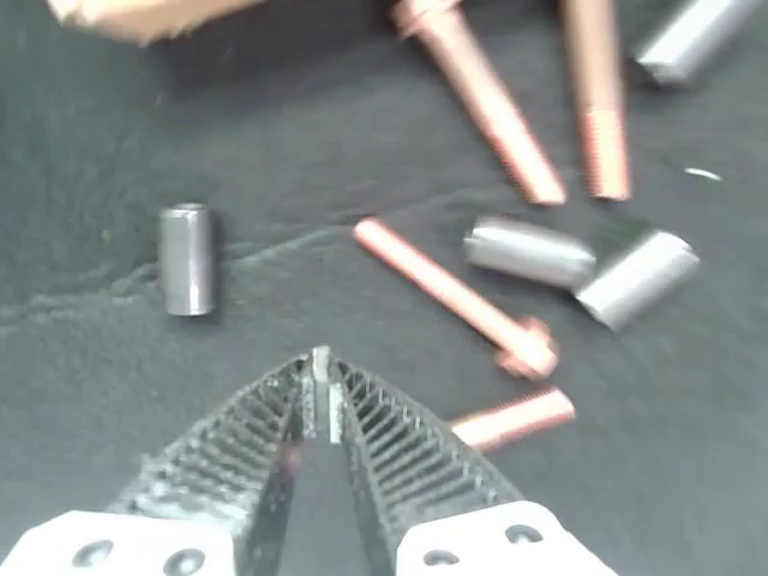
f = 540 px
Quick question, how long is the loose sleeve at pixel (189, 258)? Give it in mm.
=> Approx. 36 mm.
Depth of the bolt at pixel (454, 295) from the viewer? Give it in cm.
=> Approx. 17.0 cm.
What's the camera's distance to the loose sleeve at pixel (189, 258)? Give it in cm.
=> Approx. 16.9 cm.
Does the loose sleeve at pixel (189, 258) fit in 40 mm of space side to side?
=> Yes.
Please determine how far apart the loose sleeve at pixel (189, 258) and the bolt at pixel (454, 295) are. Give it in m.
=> Approx. 0.083 m.
